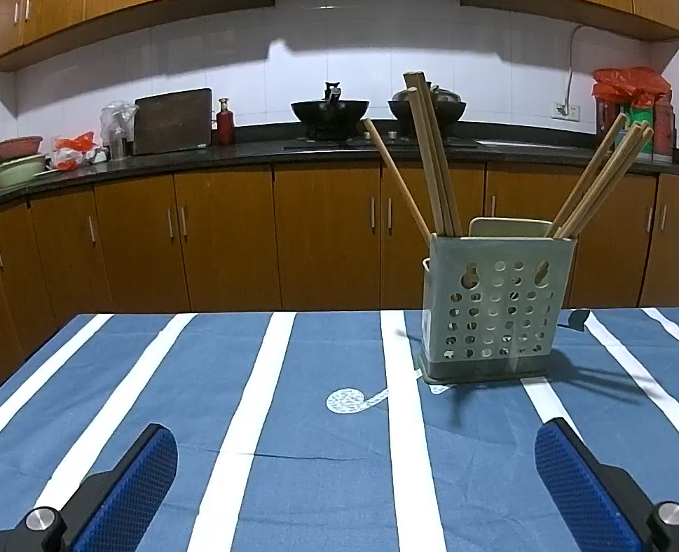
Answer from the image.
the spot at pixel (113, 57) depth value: 187.9 cm
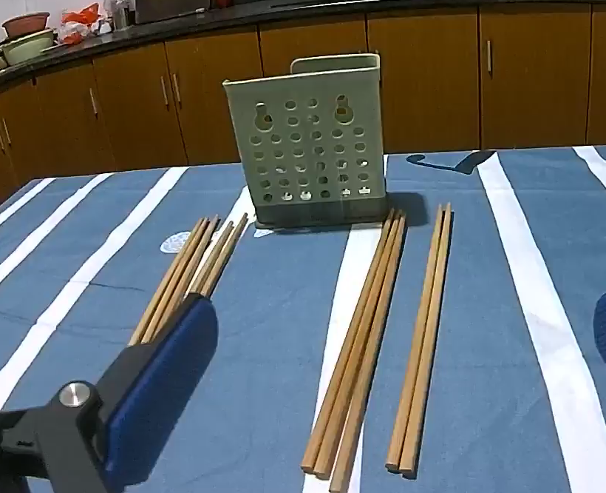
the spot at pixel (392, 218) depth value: 41.2 cm
